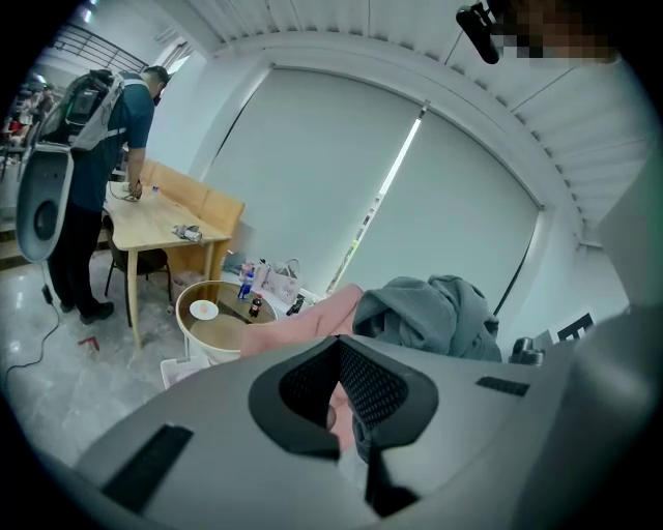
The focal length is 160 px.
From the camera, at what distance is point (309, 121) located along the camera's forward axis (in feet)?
3.559

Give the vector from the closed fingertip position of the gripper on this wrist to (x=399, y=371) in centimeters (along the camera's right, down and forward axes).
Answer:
(2.2, -0.4, -5.0)

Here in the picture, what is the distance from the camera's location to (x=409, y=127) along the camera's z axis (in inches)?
39.67

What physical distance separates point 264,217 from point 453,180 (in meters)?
1.627

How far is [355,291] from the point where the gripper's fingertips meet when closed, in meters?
0.885

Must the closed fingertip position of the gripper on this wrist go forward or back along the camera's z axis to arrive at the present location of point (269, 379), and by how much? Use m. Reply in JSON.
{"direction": "back", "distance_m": 0.054}

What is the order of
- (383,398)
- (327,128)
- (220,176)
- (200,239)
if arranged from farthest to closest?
(220,176)
(327,128)
(200,239)
(383,398)

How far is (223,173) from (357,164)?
127.9 centimetres

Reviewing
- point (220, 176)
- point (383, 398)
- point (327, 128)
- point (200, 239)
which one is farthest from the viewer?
point (220, 176)

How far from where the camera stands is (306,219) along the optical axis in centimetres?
126.7

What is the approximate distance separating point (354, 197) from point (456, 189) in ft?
2.802

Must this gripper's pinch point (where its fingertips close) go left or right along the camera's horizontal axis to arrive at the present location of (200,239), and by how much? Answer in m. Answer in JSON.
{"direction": "left", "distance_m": 0.778}

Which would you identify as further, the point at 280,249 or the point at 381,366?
the point at 280,249

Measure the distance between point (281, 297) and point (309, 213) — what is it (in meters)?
0.727

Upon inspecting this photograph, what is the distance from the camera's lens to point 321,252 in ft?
4.314

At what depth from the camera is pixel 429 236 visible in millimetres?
1102

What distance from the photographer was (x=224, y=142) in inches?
45.83

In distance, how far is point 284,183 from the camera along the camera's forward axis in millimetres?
1221

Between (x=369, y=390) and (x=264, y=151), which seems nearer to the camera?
(x=369, y=390)

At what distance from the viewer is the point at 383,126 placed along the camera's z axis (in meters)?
1.038

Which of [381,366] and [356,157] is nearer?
[381,366]

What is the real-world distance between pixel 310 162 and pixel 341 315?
3.965 ft

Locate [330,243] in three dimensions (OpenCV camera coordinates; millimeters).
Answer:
(-17, -156, 1294)

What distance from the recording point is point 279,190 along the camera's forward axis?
1.235 meters

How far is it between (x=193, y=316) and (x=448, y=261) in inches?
68.76

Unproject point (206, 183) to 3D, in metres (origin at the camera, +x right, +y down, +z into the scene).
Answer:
(-1.287, -0.805, 1.241)

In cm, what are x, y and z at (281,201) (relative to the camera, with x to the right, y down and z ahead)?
(-44.1, -52.3, 125.0)
